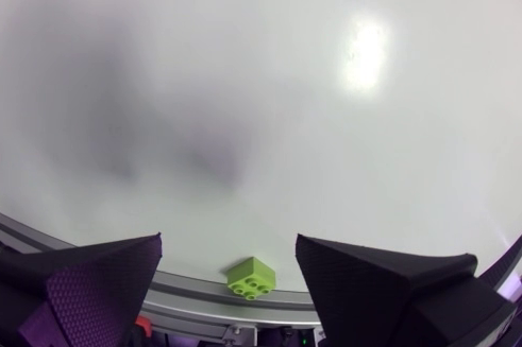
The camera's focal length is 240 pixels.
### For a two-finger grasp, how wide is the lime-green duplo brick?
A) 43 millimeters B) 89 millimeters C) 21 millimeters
A

